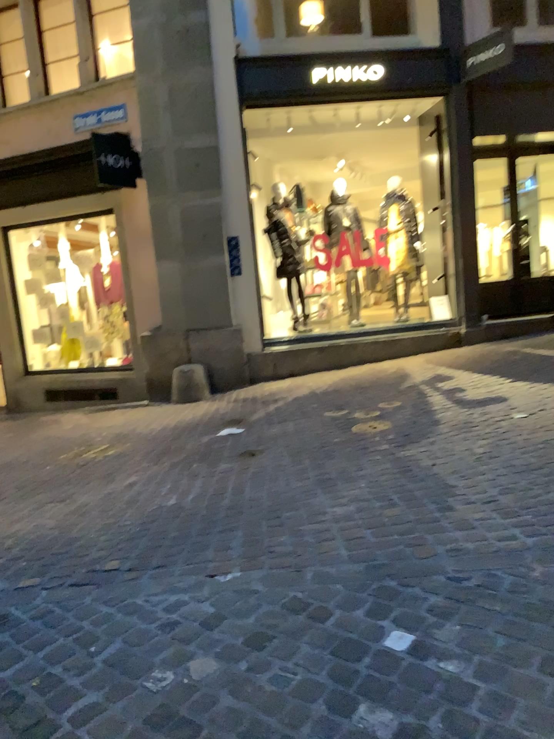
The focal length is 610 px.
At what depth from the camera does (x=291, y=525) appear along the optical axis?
2.84m

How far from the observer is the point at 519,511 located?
2.63 metres

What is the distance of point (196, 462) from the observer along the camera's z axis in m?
4.30

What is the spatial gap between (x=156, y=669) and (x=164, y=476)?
85.4 inches

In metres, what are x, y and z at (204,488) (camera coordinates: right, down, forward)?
(-0.42, 0.75, 3.64)

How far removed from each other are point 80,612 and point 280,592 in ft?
2.45

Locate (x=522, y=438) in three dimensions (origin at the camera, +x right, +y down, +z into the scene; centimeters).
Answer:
(146, 46, 363)

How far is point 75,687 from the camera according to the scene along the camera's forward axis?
73.6 inches

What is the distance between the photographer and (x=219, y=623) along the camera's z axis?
2.09 metres

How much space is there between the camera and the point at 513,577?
211cm

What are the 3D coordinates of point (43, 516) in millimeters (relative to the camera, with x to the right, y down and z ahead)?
(-1315, 878, 3465)

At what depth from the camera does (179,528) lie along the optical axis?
2.99 m

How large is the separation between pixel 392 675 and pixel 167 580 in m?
1.04

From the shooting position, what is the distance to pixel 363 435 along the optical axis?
4.27 metres

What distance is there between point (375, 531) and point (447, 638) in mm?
801

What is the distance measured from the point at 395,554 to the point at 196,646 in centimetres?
85

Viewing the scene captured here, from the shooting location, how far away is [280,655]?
188cm
